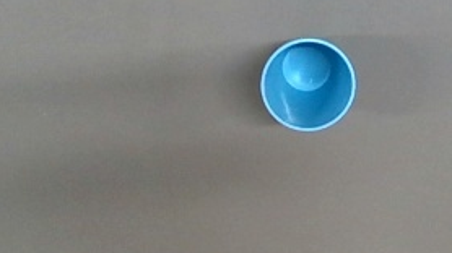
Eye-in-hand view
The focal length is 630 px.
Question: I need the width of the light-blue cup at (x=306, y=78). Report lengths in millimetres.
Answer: 87 millimetres

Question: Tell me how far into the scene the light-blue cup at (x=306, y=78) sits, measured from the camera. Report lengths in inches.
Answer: 24.4 inches

